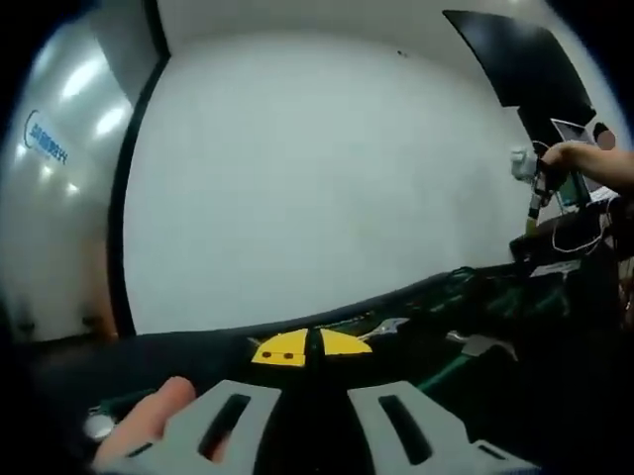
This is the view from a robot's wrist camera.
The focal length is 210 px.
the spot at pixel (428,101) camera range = 37.8 inches
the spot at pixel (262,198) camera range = 26.2 inches
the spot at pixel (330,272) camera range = 26.4 inches
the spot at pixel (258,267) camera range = 24.6 inches
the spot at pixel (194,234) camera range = 23.4 inches
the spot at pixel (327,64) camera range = 33.7 inches
